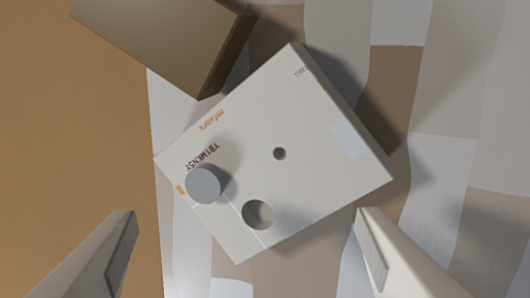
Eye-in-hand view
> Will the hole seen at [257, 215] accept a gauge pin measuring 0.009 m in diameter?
Yes.
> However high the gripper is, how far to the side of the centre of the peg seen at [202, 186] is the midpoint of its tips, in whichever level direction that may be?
0.029 m.
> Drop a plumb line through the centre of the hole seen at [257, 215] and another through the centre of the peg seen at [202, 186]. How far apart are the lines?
0.026 m.
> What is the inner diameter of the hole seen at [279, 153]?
0.006 m.
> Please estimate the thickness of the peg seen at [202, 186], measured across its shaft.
0.017 m.
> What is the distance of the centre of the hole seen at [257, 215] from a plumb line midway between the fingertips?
0.019 m.
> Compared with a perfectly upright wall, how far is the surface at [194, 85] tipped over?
90 deg.
